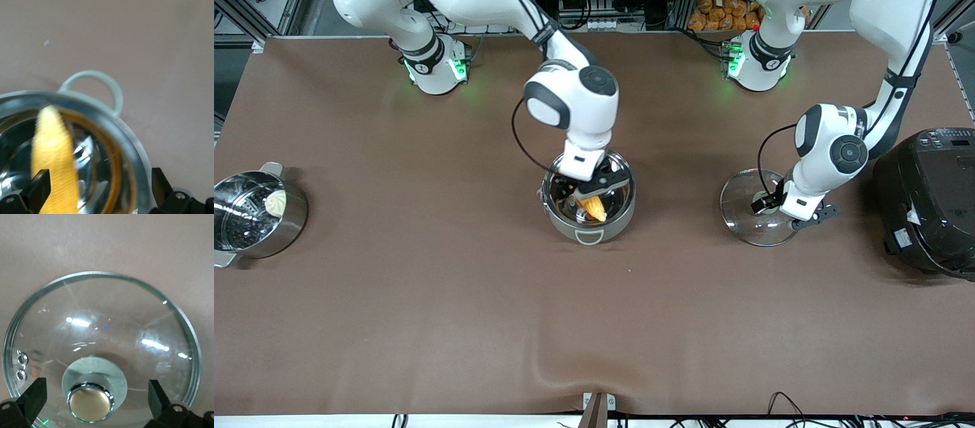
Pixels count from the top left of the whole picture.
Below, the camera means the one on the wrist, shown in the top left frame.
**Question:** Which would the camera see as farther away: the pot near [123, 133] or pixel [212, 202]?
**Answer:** The pot near [123, 133].

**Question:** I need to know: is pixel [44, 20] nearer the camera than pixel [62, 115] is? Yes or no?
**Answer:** No.

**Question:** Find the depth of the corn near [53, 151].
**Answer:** 183 mm.

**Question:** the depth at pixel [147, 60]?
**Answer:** 340 mm.

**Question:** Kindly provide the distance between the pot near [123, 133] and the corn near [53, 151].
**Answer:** 76 mm.

